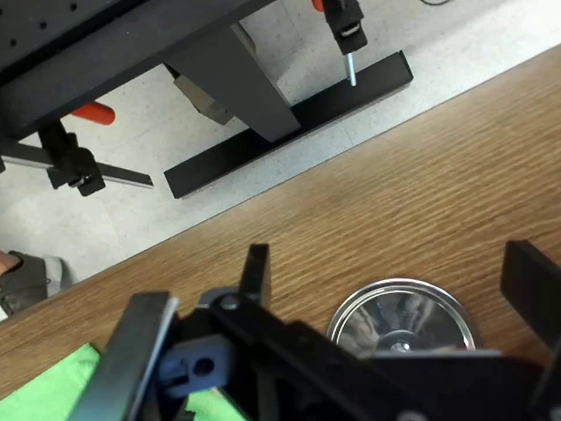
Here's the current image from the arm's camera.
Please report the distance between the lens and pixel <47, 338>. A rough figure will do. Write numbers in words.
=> thirty-two centimetres
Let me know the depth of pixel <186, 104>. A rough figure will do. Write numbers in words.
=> ninety-six centimetres
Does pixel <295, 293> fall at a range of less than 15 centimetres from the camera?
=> no
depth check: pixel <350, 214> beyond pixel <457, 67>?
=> no
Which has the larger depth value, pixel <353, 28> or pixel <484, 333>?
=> pixel <353, 28>
